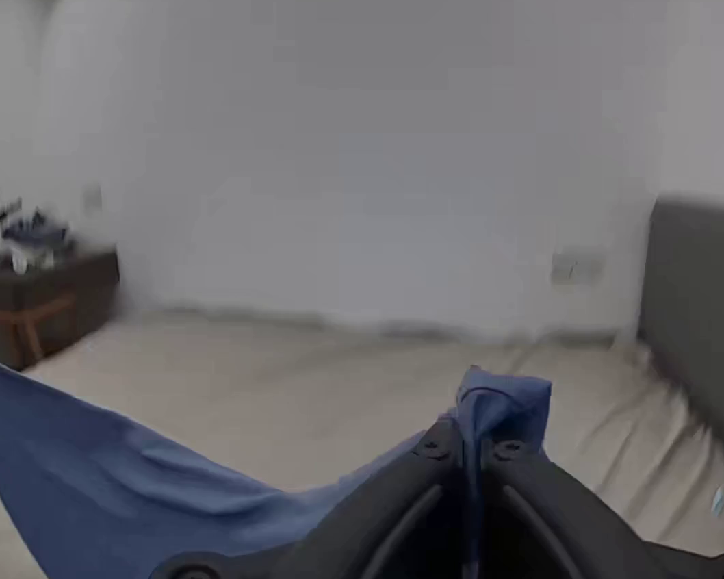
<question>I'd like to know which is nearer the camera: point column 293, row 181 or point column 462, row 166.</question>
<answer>point column 462, row 166</answer>
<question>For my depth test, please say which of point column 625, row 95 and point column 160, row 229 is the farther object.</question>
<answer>point column 160, row 229</answer>
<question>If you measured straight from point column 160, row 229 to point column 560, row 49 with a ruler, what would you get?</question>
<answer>about 1.720 metres</answer>
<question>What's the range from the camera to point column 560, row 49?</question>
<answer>about 0.982 metres</answer>
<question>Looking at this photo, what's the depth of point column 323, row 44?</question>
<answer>about 1.207 metres</answer>
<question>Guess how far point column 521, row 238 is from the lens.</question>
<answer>about 1.195 metres</answer>
